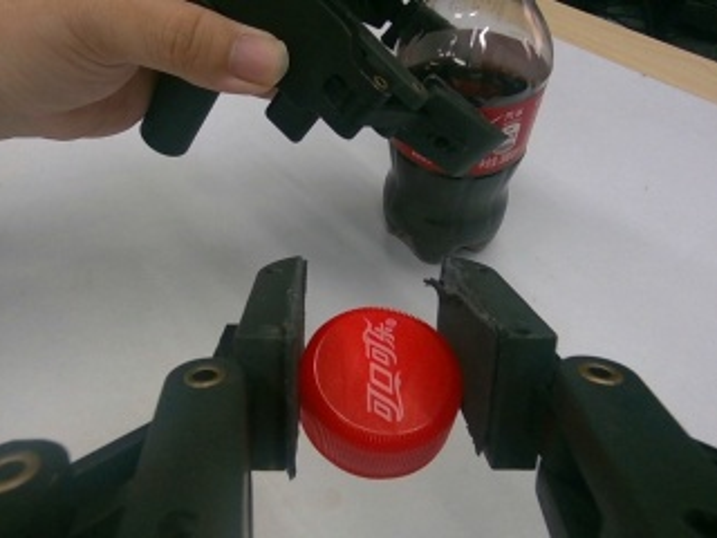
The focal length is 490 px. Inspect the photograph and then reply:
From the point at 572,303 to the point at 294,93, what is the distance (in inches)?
6.74

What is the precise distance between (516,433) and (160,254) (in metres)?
0.230

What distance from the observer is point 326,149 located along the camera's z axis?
1.036ft

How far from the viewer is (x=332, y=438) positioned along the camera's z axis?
2.98 inches

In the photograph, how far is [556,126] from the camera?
33.1 cm

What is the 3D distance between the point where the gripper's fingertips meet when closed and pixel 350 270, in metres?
0.143

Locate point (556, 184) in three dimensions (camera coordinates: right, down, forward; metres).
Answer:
(0.117, -0.050, 0.297)

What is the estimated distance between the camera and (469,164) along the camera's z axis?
18.5 centimetres

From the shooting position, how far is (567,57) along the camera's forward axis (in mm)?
384

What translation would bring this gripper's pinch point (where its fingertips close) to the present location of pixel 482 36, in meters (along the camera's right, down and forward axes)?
(0.043, -0.090, 0.066)

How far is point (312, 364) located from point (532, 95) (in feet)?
0.498

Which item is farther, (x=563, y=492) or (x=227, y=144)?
(x=227, y=144)

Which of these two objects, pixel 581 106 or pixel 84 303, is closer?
pixel 84 303

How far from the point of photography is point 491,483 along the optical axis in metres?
0.193

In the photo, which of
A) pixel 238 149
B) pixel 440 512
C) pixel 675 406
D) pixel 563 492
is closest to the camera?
pixel 563 492

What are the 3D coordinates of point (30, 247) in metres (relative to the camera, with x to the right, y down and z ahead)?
(-0.186, -0.012, 0.264)

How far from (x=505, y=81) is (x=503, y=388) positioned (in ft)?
0.459

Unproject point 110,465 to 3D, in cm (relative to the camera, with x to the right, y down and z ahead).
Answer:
(-3.3, 2.6, 6.2)

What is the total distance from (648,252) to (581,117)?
117 mm

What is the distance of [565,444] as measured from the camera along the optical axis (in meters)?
0.070

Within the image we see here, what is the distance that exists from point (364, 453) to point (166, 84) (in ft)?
0.567

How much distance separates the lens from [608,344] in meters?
0.231

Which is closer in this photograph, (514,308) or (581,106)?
(514,308)

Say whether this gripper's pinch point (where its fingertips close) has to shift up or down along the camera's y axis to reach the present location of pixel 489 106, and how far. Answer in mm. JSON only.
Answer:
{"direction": "up", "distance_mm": 66}

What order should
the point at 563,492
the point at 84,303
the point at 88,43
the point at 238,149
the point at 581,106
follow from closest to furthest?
the point at 563,492 < the point at 88,43 < the point at 84,303 < the point at 238,149 < the point at 581,106

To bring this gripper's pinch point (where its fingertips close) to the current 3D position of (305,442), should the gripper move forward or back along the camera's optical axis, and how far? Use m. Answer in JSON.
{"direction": "forward", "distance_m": 0.088}

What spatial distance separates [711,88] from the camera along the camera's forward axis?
0.393m
